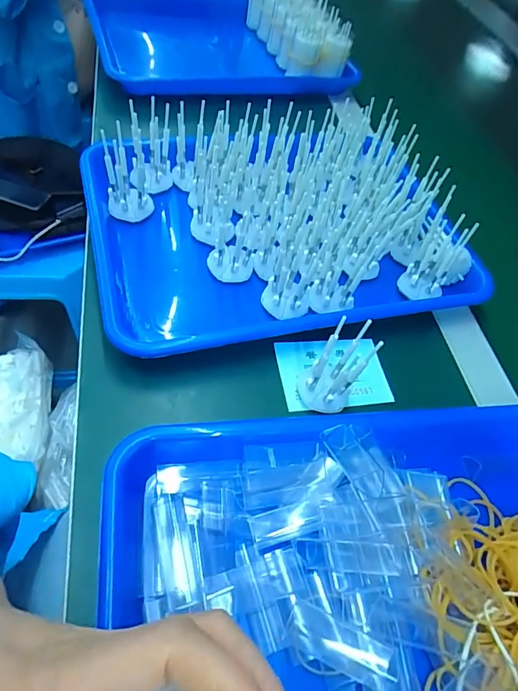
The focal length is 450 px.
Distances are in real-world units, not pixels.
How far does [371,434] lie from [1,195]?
0.868 meters

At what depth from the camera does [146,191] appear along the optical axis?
0.413 meters

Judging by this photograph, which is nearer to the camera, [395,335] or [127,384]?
[127,384]

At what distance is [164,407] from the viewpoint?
322 millimetres

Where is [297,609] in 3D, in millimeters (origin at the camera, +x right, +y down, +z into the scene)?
(21, 143, 246)

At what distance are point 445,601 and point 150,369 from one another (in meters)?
0.235

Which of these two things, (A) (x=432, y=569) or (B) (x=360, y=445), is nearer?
(A) (x=432, y=569)

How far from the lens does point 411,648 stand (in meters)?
0.248

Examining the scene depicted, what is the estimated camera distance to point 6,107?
0.935 m

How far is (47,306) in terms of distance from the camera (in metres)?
1.265

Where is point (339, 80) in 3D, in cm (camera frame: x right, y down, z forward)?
(10.8, -35.5, 60.8)

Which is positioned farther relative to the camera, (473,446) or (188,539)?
(473,446)

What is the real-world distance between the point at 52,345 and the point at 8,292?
0.501 metres

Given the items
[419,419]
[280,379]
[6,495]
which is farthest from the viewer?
[280,379]

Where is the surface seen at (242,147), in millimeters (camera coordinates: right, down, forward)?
(-15, -179, 410)

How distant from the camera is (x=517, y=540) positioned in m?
0.275

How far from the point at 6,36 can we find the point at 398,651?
1058 millimetres

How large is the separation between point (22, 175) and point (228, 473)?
2.992 ft

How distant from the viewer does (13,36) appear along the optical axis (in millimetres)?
856

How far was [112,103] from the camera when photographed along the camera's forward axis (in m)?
0.550

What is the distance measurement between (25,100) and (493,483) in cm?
108.1

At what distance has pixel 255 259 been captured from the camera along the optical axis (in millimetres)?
386

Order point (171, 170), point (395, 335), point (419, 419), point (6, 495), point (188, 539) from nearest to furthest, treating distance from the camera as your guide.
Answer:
1. point (6, 495)
2. point (188, 539)
3. point (419, 419)
4. point (395, 335)
5. point (171, 170)
